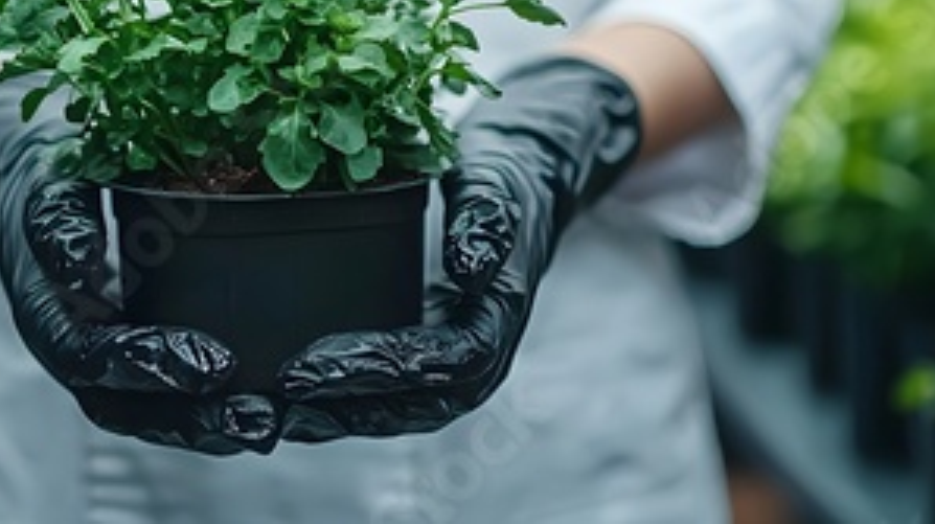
- measured depth of the black plastic pot located at (271, 268): 4.6 feet
- line length the black plastic pot located at (271, 268) to the small herb plant located at (233, 4): 0.3 feet
- camera-to-small herb plant located at (233, 4) distance: 4.6 feet
- lens-to-black glove located at (481, 255) distance: 4.7 feet
- pixel (246, 356) range from camera: 4.6 feet
- 3D distance between the black glove located at (481, 255) and pixel (340, 202): 0.2 feet
- depth of pixel (199, 208): 4.6 feet
